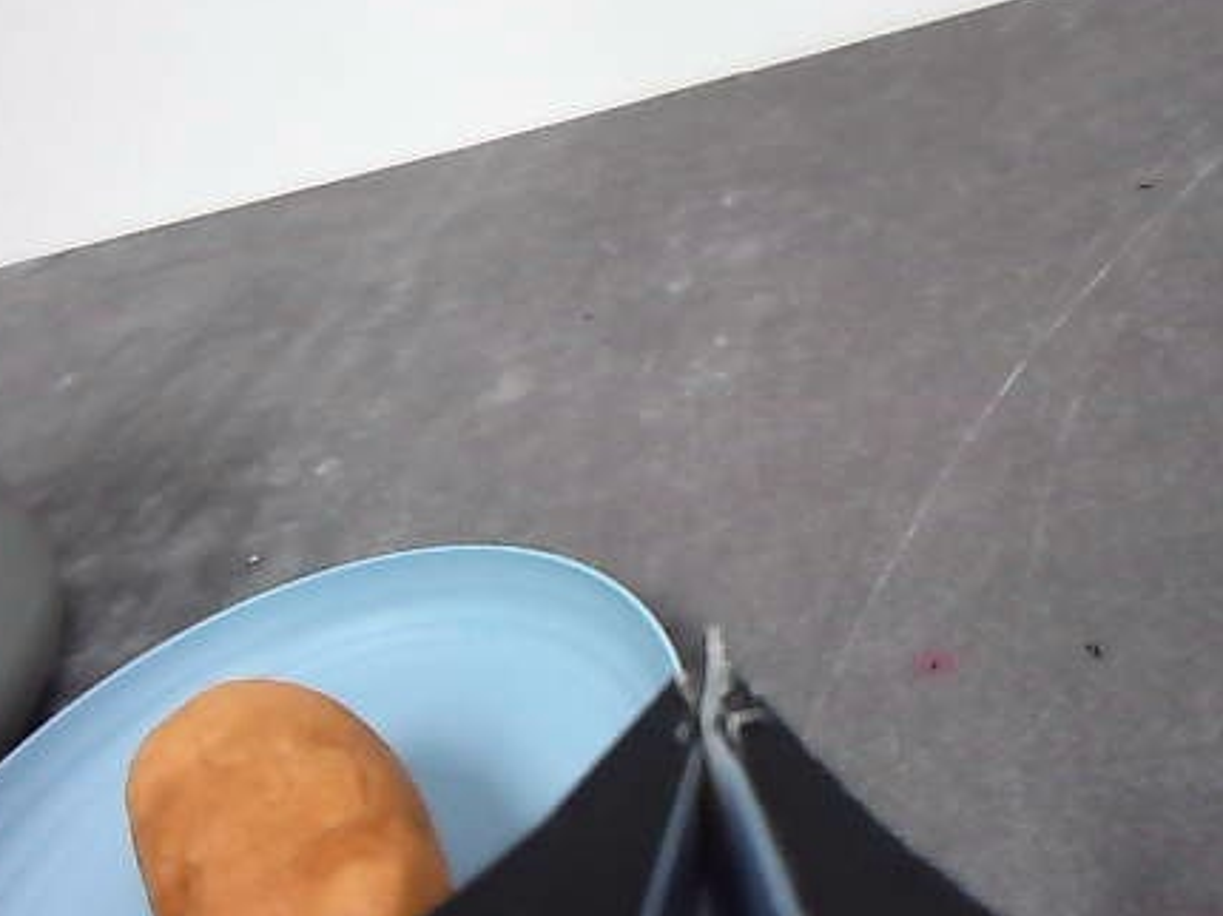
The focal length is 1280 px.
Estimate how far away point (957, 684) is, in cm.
30.1
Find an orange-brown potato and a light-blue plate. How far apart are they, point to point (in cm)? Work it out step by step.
Orange-brown potato: pixel (282, 834), depth ≈ 24.1 cm
Light-blue plate: pixel (499, 664), depth ≈ 34.3 cm
Difference across the image ≈ 2.8 cm
Depth difference = 34.3 - 24.1 = 10.2 cm
Distance = sqrt(difference across the image^2 + depth difference^2) = sqrt(2.8^2 + 10.2^2) = 10.6 cm
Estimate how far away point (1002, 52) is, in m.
0.651
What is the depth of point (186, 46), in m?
0.779
